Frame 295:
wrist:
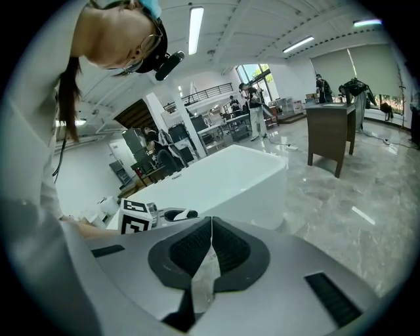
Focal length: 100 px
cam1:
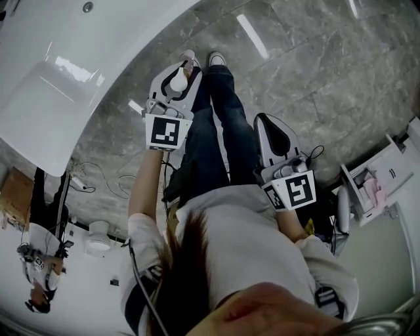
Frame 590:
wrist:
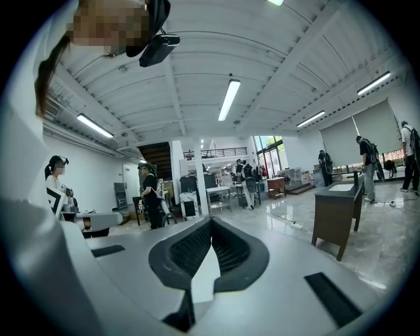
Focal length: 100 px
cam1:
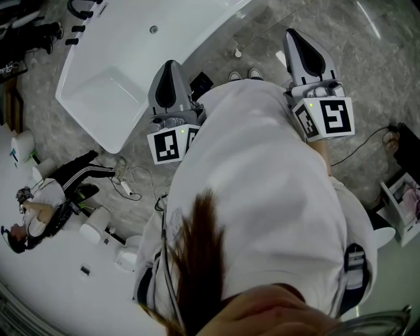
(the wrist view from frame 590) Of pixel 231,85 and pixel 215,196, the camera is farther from pixel 215,196.
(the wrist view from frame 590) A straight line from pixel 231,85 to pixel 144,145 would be 385.1 cm long.
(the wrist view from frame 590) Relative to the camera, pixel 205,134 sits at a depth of 342.7 cm.
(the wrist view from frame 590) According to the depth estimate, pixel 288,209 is 219.5 cm from the camera.
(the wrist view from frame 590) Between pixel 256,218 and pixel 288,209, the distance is 98.2 cm.
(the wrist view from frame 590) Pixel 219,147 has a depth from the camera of 555.2 cm.
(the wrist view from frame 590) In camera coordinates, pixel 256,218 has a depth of 217.1 cm.
